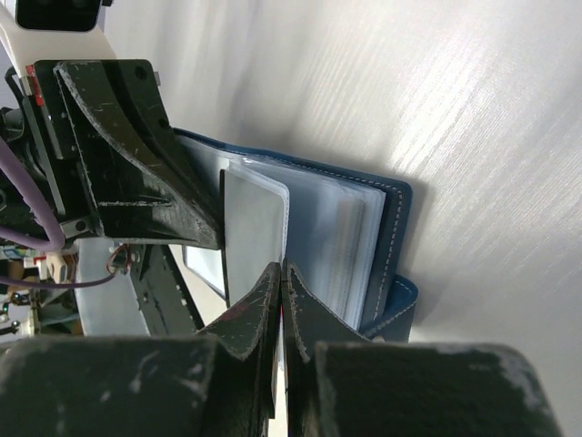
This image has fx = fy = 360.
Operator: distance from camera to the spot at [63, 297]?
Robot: 311.5cm
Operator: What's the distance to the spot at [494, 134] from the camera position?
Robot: 12.3cm
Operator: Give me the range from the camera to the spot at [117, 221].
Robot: 20.4cm
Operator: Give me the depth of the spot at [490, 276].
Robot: 12.7cm
